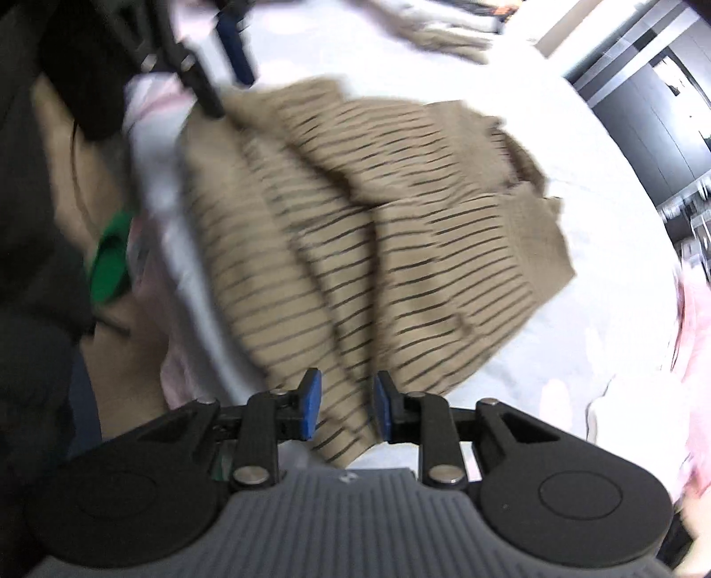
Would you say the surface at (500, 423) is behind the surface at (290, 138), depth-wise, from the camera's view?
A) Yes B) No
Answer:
B) No
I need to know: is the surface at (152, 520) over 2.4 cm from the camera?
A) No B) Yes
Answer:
B) Yes
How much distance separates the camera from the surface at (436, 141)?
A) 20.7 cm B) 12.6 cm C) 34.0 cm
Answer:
C) 34.0 cm
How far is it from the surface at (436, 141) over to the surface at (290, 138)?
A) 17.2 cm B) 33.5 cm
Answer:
A) 17.2 cm
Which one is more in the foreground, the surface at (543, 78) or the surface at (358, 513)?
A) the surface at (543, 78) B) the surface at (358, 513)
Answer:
B) the surface at (358, 513)
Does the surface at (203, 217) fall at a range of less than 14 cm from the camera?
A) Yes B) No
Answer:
B) No
